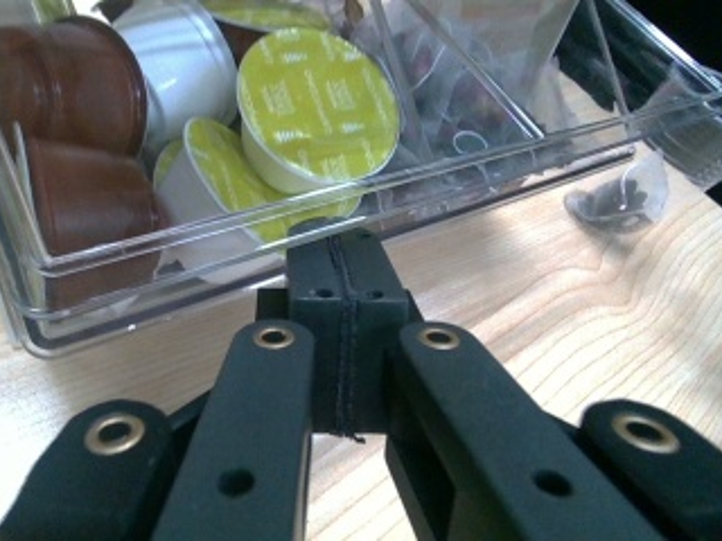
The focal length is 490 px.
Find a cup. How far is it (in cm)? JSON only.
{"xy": [168, 28], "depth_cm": 15.2}
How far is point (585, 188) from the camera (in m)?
0.337
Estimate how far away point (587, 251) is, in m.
0.303
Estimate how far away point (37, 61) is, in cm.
13.2
